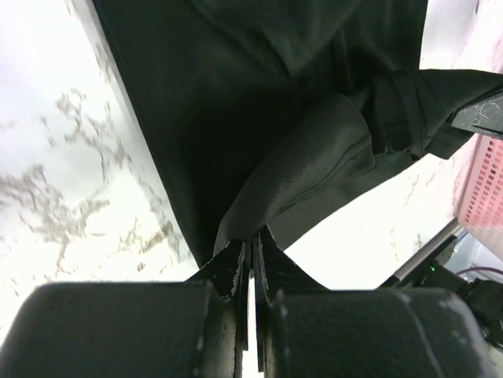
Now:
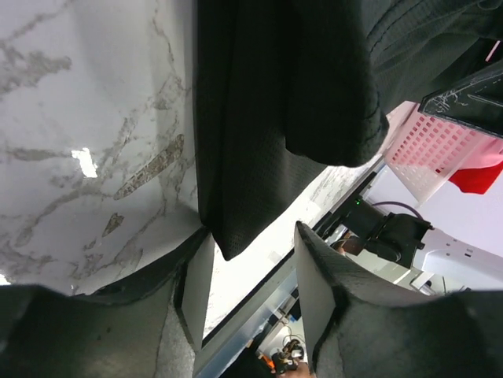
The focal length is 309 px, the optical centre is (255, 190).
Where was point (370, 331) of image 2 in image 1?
on the gripper
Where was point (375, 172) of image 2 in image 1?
[455, 236]
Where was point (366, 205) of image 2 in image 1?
[444, 271]
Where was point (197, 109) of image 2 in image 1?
[174, 209]
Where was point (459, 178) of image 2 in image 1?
out of view
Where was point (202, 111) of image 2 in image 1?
[176, 209]
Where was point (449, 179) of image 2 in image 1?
out of view
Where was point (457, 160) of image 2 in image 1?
out of view
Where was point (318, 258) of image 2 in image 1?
on the gripper
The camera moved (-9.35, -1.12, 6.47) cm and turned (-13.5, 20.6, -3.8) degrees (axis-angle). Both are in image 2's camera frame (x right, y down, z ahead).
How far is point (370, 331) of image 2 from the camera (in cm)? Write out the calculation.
Same point in image 1: it moves with the camera, so can't triangulate
Depth ≈ 5.0 cm
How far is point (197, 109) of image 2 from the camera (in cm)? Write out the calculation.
Same point in image 1: (174, 209)
Lens distortion: small
Corrected for the turn = (174, 209) rotated by (13.5, -20.6, 3.8) degrees = (34, 121)
Shift in x = 34 - 197 = -163 px
Pixels from centre = 34 - 255 = -221 px
Depth = (focal length · move right - pixels from centre · move ahead) / shift = (309 · (-9.35) - (-221) · 6.47) / (-163) = (-2889.15 - (-1429.87)) / (-163) = -1459.28 / (-163) = 9.0 cm
